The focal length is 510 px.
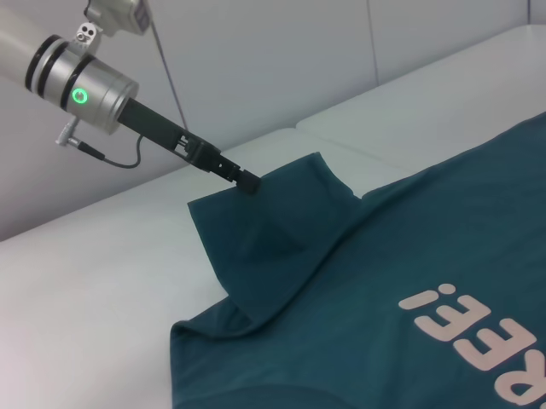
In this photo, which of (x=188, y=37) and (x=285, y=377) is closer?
(x=285, y=377)

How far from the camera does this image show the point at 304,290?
0.489m

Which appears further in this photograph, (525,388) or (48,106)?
(48,106)

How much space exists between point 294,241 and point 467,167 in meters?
0.243

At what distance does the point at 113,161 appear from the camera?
0.830m

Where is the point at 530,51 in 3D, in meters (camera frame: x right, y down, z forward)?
(0.461, -0.283, 0.955)

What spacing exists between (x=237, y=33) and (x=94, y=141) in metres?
0.288

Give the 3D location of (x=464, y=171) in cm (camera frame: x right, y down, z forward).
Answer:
(21.9, -4.0, 61.2)

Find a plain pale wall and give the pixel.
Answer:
(281, 50)

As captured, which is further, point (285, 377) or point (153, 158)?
point (153, 158)

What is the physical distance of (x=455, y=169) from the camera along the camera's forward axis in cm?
62.7

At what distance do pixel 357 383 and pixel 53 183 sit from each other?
0.606 metres

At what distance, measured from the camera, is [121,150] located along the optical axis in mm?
830

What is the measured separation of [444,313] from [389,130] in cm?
42.6

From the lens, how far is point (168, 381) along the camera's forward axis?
1.428 feet

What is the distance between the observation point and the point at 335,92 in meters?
0.975

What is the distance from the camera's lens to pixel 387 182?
2.119 ft

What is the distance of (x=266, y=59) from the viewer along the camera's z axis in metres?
0.889
